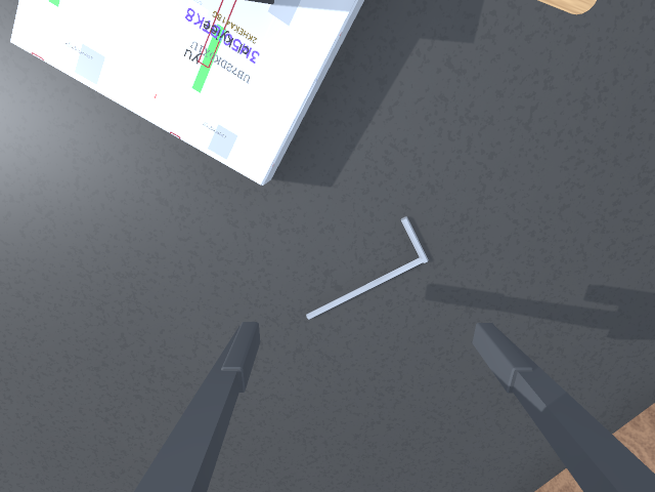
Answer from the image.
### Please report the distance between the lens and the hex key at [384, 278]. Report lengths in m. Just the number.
0.19

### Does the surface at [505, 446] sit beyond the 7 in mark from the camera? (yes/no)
Yes.

